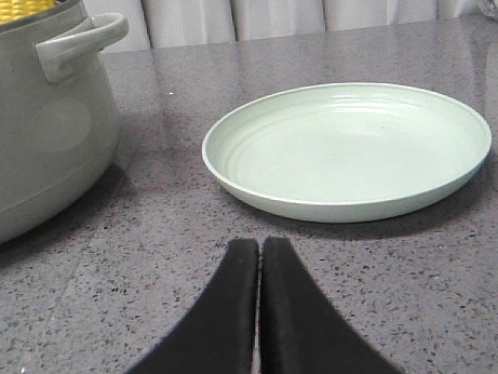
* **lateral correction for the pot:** left
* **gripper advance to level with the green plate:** 274 millimetres
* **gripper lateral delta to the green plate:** right: 69 millimetres
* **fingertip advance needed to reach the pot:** 181 millimetres
